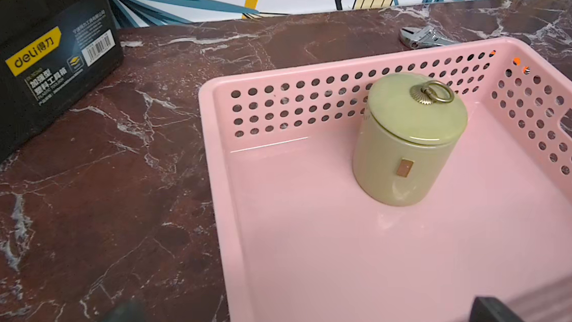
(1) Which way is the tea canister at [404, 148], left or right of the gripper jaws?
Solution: Right
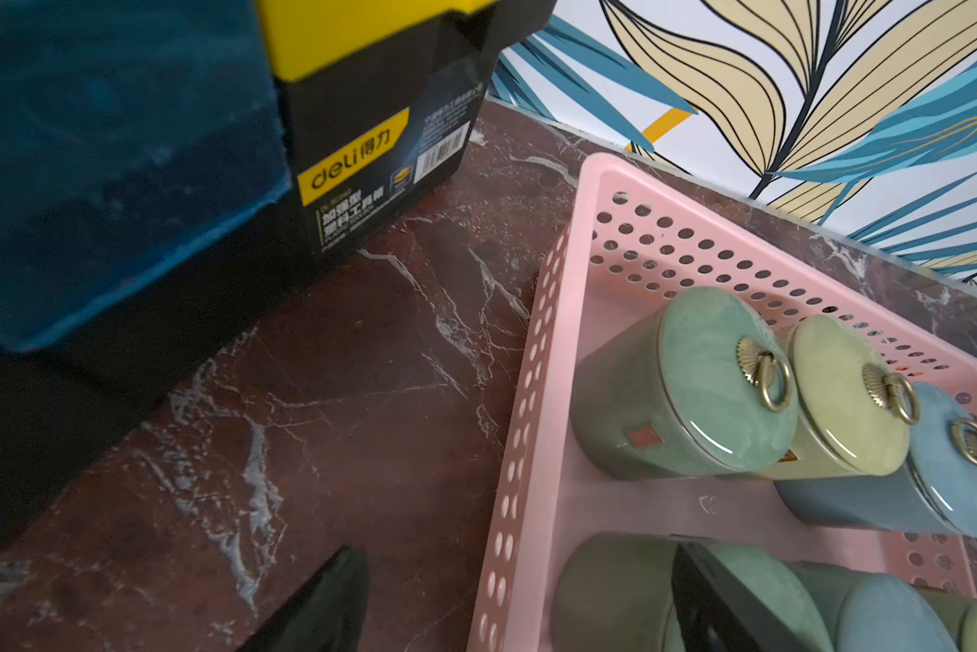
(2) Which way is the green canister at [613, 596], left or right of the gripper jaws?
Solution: Right
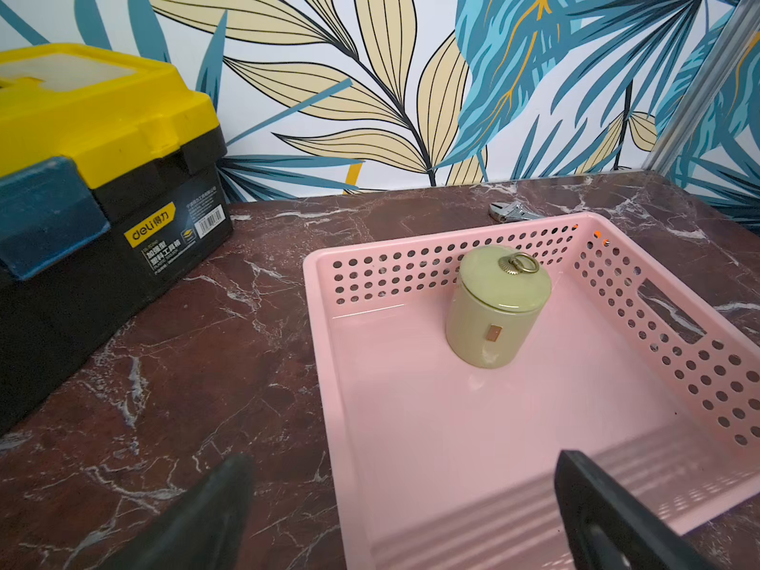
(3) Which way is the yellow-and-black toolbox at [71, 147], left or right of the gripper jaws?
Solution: Left
